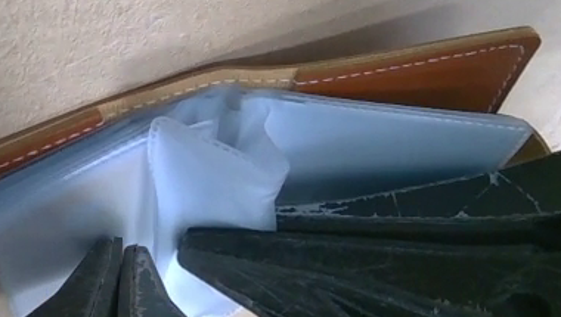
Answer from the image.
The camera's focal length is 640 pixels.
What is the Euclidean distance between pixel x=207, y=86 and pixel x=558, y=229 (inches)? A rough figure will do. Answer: 3 in
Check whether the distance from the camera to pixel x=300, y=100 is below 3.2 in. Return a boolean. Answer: False
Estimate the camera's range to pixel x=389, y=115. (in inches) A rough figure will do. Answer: 6 in
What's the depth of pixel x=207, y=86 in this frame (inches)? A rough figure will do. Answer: 5 in
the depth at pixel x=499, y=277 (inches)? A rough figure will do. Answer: 5 in
